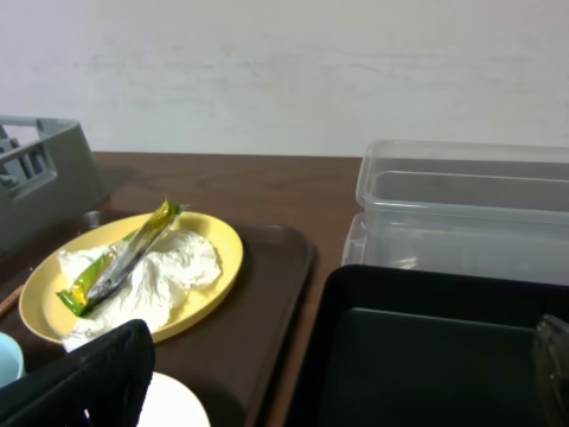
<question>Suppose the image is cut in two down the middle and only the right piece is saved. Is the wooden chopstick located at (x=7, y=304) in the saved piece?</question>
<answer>No</answer>
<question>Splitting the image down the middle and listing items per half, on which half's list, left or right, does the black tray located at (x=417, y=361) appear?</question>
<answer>Right</answer>
